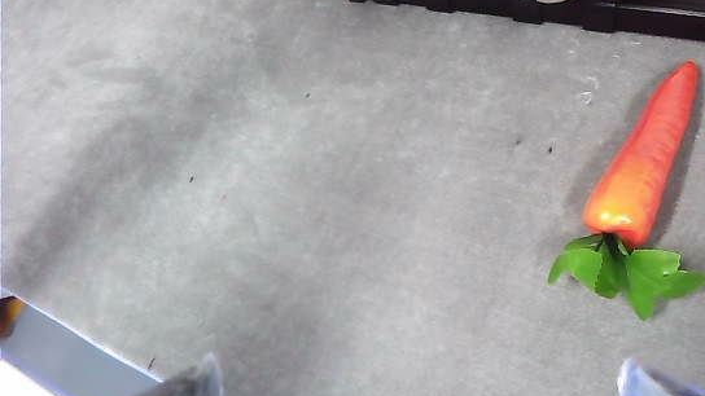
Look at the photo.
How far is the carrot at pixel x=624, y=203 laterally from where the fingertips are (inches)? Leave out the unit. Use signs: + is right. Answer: 4.5
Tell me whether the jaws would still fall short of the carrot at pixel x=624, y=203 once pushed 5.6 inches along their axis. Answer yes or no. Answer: yes
